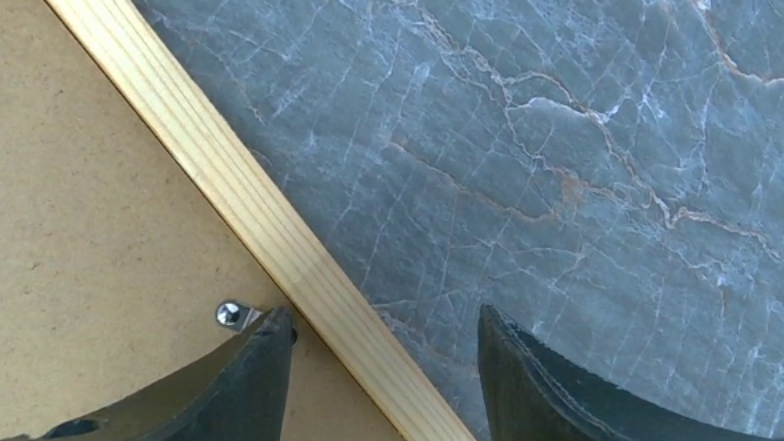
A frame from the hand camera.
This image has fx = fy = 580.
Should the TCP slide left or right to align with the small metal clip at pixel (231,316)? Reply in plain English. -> Should be left.
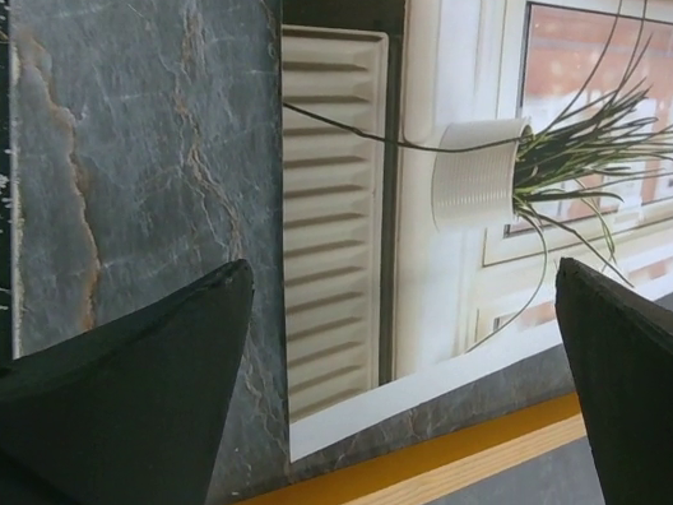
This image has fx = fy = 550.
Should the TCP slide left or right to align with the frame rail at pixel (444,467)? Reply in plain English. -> Should be right.
